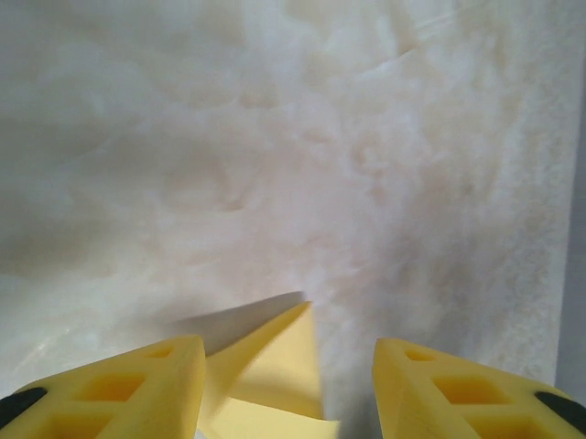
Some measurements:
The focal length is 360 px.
[INFO] the spot at (38, 360) or the spot at (481, 343) farther away: spot at (481, 343)
[INFO] est. distance the spot at (38, 360) to the spot at (185, 282) (centimeters): 5.2
[INFO] distance from camera to the spot at (185, 282) (centimeters): 14.1
[INFO] the spot at (320, 306) distance from viewpoint (centimeters): 19.3
[INFO] sensor-to-spot at (58, 123) distance (centimeters): 10.9
[INFO] range to the spot at (514, 281) (centimeters): 40.2
[INFO] the spot at (296, 199) camera depth (centimeters): 17.5
